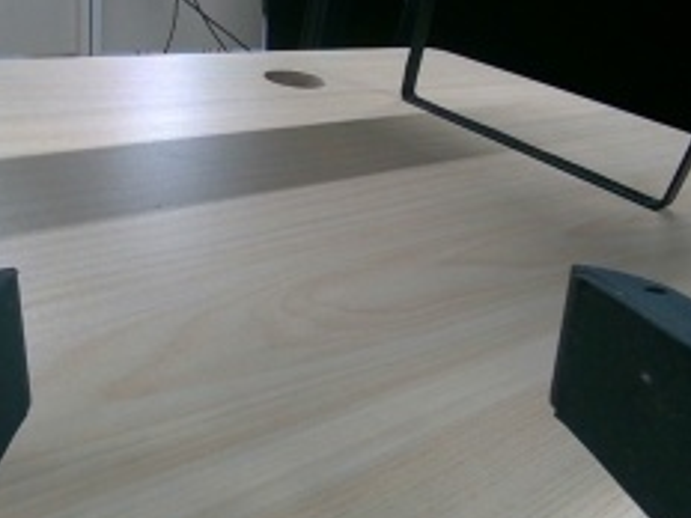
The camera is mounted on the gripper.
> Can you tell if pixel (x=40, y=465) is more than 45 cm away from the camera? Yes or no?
No
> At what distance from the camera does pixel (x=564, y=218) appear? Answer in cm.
Looks like 43.5 cm.
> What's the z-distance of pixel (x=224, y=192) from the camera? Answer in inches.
It's about 14.9 in away.
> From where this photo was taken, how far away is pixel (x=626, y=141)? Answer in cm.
About 61.9 cm.
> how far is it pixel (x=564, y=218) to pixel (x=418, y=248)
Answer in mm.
approx 124 mm
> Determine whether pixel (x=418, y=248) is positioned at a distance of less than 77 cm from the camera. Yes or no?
Yes
